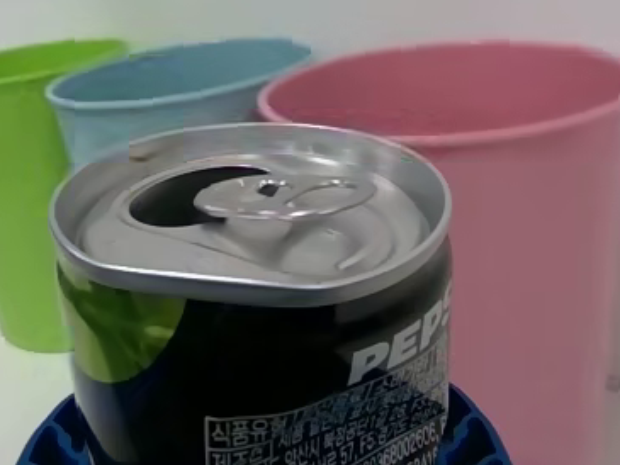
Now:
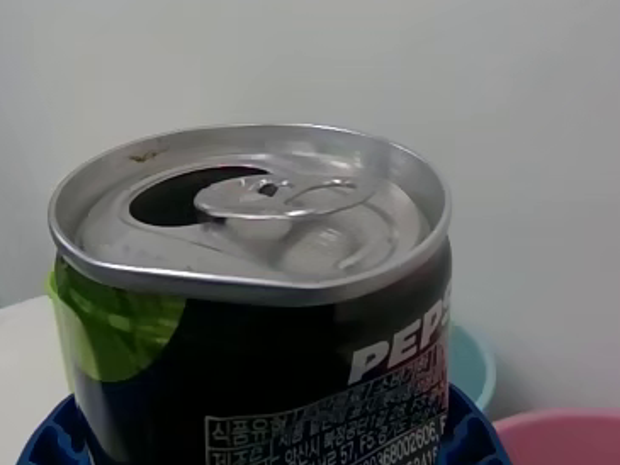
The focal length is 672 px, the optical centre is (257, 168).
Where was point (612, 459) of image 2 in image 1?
[398, 77]
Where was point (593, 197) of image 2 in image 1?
out of view
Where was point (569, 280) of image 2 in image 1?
out of view
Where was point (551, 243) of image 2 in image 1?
out of view
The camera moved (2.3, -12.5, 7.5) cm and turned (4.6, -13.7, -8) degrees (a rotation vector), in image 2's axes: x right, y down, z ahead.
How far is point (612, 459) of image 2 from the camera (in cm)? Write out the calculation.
In image 1: (398, 77)
Lens distortion: small
Corrected for the turn = (398, 77) rotated by (-4.6, 13.7, 8) degrees = (585, 160)
Shift in y = 160 − 459 = -299 px
Pixels from centre = 160 − 168 = -8 px
Depth = (focal length × move down − pixels from centre × move ahead) ÷ shift = (672 × (-12.5) − (-8) × 7.5) ÷ (-299) = (-8400 − (-60)) ÷ (-299) = -8340 ÷ (-299) = 27.9 cm
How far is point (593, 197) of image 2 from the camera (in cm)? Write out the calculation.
In image 1: out of view, so can't triangulate
Estimated depth ≈ 31.0 cm
